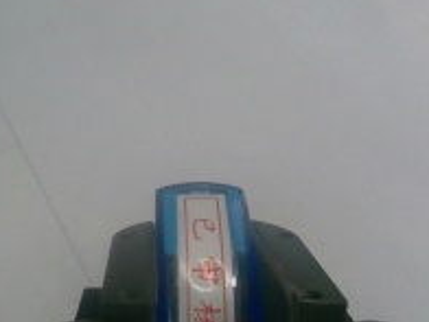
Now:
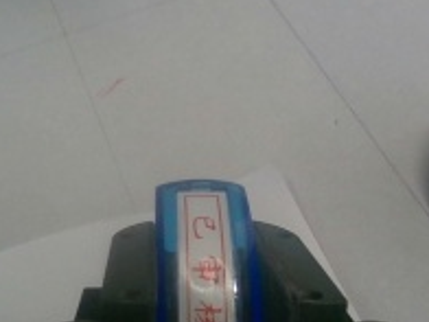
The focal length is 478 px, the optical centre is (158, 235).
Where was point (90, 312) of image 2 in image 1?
on the gripper
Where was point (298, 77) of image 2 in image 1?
[49, 254]
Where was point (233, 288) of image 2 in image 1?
moved
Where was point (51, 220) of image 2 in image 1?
out of view
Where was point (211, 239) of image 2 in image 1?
moved
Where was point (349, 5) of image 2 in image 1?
[101, 173]
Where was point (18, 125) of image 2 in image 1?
out of view
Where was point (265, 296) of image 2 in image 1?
on the gripper
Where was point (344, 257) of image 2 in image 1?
out of view
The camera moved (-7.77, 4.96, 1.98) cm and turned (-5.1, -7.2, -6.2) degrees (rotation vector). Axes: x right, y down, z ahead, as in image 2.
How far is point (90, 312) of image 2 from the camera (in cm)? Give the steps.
In image 1: it moves with the camera, so can't triangulate
Depth by eye ≈ 8.2 cm
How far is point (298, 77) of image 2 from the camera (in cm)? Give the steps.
In image 1: (49, 254)
Lens distortion: small
Corrected for the turn = (49, 254) rotated by (5.1, 7.2, 6.2) degrees = (111, 203)
Shift in x = 111 − 298 = -187 px
Pixels from centre = 111 − 158 = -47 px
Depth = (focal length × move right − pixels from centre × move ahead) ÷ shift = (478 × (-7.77) − (-47) × 1.98) ÷ (-187) = (-3714.06 − (-93.06)) ÷ (-187) = -3621 ÷ (-187) = 19.4 cm
